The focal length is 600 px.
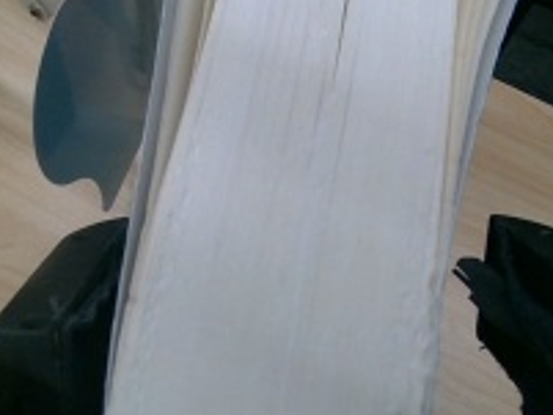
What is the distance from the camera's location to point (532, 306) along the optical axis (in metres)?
0.086

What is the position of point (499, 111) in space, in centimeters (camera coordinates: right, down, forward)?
(14.2, -6.2, 38.8)

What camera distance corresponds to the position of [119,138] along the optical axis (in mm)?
275

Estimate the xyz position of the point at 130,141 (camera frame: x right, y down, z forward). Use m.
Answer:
(-0.071, -0.032, 0.289)

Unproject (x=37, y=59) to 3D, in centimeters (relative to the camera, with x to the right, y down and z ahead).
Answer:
(-14.3, -8.9, 35.2)

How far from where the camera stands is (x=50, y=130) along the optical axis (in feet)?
0.696

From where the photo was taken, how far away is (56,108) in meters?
0.210

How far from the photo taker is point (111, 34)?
23.2cm

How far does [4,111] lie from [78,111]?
13.4cm

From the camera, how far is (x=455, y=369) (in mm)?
310

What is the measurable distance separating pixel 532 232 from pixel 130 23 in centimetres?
19.5

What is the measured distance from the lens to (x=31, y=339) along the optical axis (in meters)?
0.065

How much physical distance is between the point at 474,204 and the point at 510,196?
2.5cm

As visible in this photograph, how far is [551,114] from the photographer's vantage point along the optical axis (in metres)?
0.394

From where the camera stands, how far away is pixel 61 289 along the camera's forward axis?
7.5 cm

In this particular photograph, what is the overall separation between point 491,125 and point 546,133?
37 millimetres
